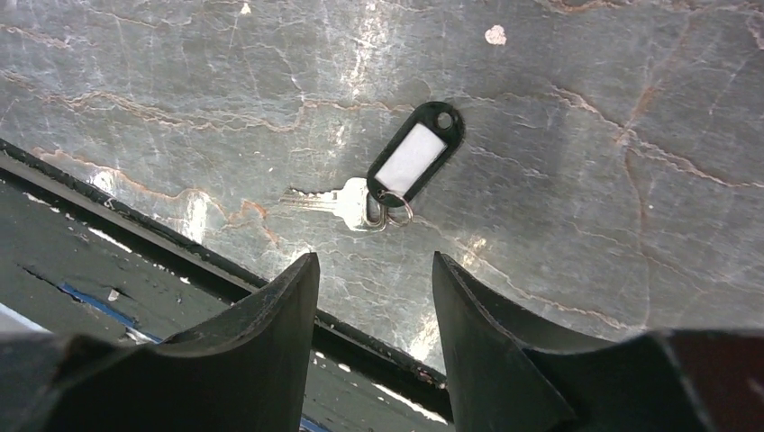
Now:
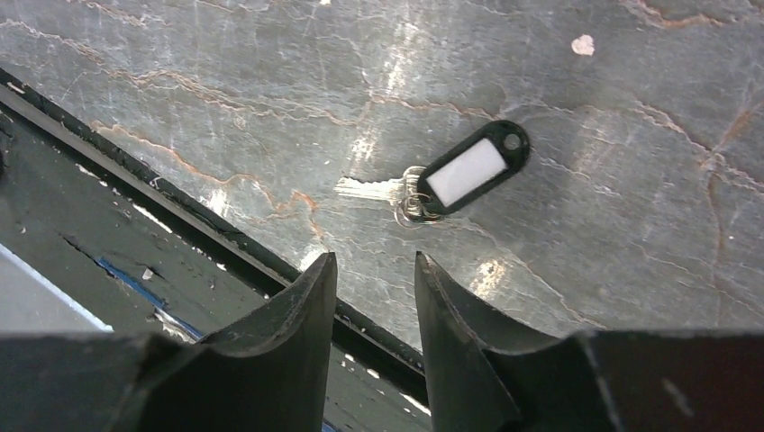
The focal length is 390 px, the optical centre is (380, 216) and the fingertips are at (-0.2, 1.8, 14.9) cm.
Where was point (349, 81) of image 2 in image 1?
[280, 88]
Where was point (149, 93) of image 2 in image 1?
[86, 115]
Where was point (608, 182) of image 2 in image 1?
[536, 165]
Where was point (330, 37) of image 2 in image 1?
[255, 46]
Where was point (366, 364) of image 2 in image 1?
[337, 359]
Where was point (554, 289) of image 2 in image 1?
[500, 270]
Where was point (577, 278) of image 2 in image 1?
[519, 258]
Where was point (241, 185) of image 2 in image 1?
[192, 199]
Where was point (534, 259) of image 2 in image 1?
[478, 244]
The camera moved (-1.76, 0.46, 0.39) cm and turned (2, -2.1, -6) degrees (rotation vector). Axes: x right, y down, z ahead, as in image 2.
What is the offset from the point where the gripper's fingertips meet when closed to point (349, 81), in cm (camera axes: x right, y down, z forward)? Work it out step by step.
Same point in image 1: (280, 88)
Lens distortion: small
Corrected for the turn = (280, 88) rotated by (-2, 2.1, 6) degrees = (309, 95)
Parallax in x = 309 − 349 = -40 px
Pixels from centre = 309 − 380 = -71 px
Depth = (focal length × move right − pixels from centre × move ahead) ÷ parallax = (390 × (-1.76) − (-71) × 0.39) ÷ (-40) = (-686.4 − (-27.69)) ÷ (-40) = -658.71 ÷ (-40) = 16.5 cm
Right of the camera = (x − centre x) × depth ÷ focal length = (349 − 380) × 16.5 ÷ 390 = -1.3 cm
Down from the camera = (y − centre y) × depth ÷ focal length = (81 − 216) × 16.5 ÷ 390 = -5.7 cm
From the fingertips = (right, down, depth) − fingertips = (-1.3, -5.7, 16.5) − (-0.2, 1.8, 14.9) = (-1.1, -7.5, 1.6) cm
Between the fingers? no
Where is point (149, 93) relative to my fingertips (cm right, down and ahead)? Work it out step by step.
Same point in image 1: (86, 115)
Lens distortion: small
Corrected for the turn = (86, 115) rotated by (-2, 2.1, 6) degrees = (121, 103)
Parallax in x = 121 − 149 = -28 px
Pixels from centre = 121 − 380 = -259 px
Depth = (focal length × move right − pixels from centre × move ahead) ÷ parallax = (390 × (-1.76) − (-259) × 0.39) ÷ (-28) = (-686.4 − (-101.01)) ÷ (-28) = -585.39 ÷ (-28) = 20.9 cm
Right of the camera ≈ -12.6 cm
Down from the camera ≈ -6.7 cm
From the fingertips = (right, down, depth) − fingertips = (-12.6, -6.7, 20.9) − (-0.2, 1.8, 14.9) = (-12.4, -8.5, 6.0) cm
Between the fingers? no
